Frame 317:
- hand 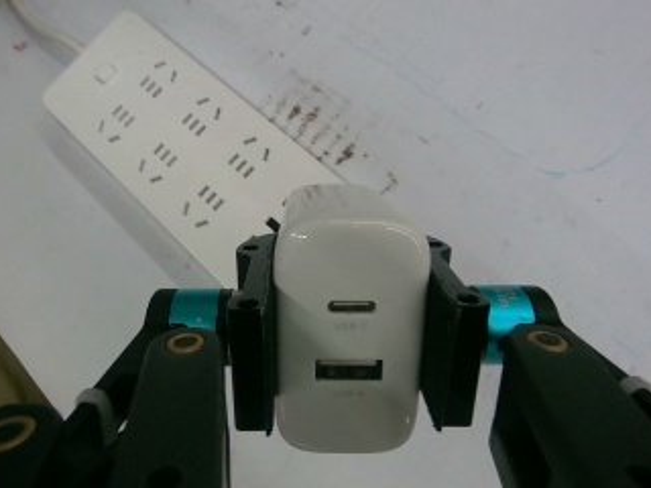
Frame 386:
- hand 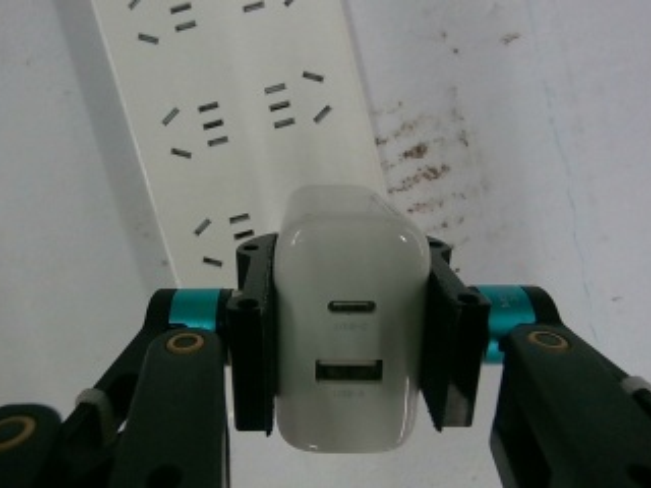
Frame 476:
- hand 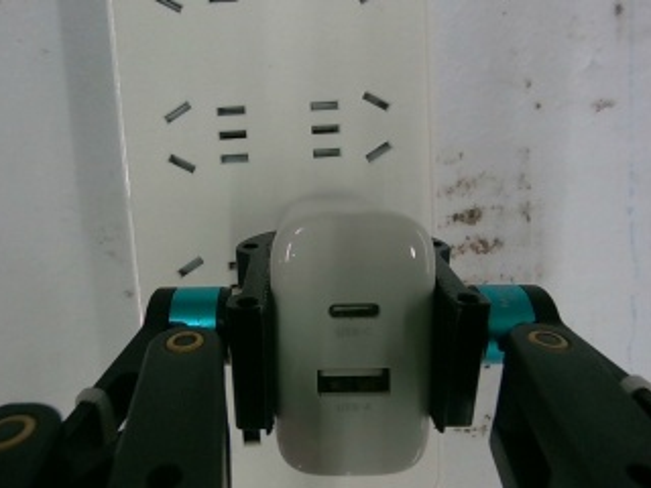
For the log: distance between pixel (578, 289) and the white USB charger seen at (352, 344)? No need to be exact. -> 0.12 metres
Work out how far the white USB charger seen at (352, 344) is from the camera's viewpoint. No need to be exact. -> 0.09 metres
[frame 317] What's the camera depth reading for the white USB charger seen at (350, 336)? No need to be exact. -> 0.09 metres
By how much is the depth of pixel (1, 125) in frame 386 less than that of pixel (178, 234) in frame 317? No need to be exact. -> 0.07 metres
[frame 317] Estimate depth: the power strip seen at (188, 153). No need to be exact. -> 0.26 metres
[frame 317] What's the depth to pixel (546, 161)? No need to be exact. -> 0.26 metres
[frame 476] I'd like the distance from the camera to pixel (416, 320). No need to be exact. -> 0.09 metres
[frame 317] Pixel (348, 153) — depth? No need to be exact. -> 0.28 metres
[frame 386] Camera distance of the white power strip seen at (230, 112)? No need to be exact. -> 0.16 metres
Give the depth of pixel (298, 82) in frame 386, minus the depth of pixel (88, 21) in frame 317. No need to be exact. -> -0.16 metres
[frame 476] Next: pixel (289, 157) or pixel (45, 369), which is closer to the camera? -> pixel (289, 157)
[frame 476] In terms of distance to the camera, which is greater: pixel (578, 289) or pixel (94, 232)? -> pixel (578, 289)
